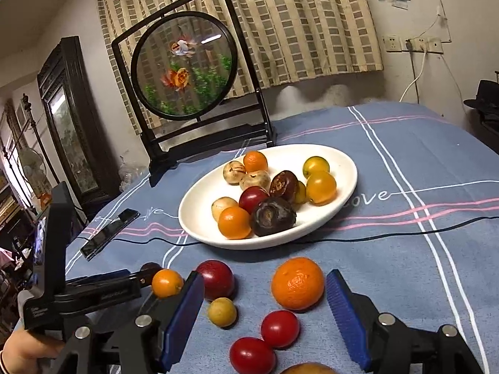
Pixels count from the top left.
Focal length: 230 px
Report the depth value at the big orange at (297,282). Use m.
0.169
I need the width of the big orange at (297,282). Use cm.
4.3
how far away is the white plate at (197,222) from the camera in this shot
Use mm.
317
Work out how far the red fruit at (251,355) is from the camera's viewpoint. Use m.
0.133
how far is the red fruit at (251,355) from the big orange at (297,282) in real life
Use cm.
6.5
